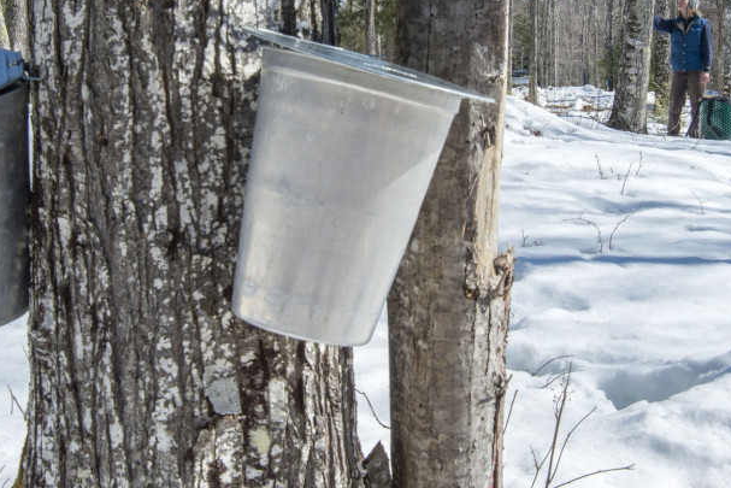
range to the metal sap bucket at (335, 187) (centimetres) = 77.9
estimated 3D distance, the metal sap bucket at (335, 187) to the bucket lid at (366, 64) (centimetres) = 12.6
camera-nearest of the bucket lid at (366, 64) and point (410, 301) = bucket lid at (366, 64)
camera range to point (347, 328) (centimetres) = 81.3
distance from camera to point (278, 88) (centimetres) = 78.5
